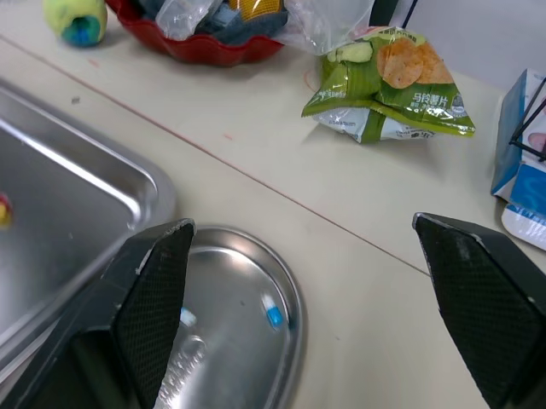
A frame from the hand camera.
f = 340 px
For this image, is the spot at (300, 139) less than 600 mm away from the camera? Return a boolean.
true
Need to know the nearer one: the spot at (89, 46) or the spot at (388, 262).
the spot at (388, 262)
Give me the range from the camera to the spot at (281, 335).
198 mm
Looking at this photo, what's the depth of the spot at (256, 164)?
302 mm
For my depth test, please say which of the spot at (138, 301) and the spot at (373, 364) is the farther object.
the spot at (373, 364)
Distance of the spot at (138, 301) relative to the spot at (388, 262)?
223 mm
